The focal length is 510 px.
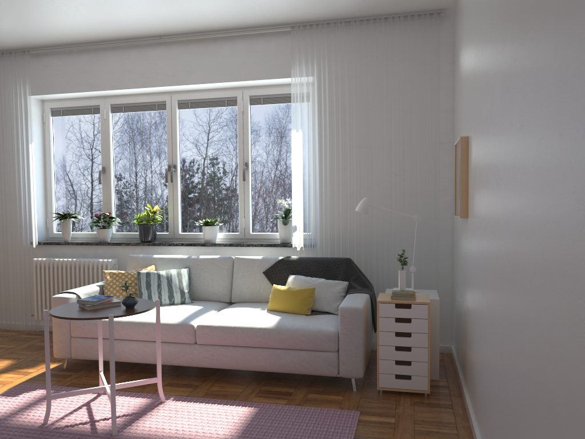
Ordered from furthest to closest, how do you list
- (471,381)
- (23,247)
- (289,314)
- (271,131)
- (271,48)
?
(23,247)
(271,131)
(271,48)
(289,314)
(471,381)

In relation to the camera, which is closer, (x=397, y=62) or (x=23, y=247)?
(x=397, y=62)

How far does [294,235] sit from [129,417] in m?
2.12

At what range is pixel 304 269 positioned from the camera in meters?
4.27

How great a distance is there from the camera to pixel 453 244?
4.35 metres

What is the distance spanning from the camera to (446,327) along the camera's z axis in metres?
4.39

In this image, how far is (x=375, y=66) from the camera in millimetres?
4358

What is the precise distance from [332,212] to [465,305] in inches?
59.1

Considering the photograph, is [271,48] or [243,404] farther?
[271,48]

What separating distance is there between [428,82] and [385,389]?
2503 millimetres

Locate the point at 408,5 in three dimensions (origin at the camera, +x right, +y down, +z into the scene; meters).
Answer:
(0.95, -1.82, 4.13)

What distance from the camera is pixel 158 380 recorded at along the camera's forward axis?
3.30 meters

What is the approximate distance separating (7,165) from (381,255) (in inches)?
155

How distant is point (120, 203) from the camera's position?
17.5 feet

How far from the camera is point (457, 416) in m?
3.08

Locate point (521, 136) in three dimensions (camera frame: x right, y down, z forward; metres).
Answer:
(0.75, -0.30, 1.66)

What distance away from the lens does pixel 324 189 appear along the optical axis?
4.51 meters

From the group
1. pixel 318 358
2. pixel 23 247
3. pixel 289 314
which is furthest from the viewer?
pixel 23 247

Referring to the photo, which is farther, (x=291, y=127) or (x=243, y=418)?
(x=291, y=127)

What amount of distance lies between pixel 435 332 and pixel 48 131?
4.46 metres

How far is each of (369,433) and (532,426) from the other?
1.49 meters

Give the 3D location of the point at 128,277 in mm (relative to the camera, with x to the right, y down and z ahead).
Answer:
(-1423, 426, 4388)

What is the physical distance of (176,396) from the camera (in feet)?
11.2
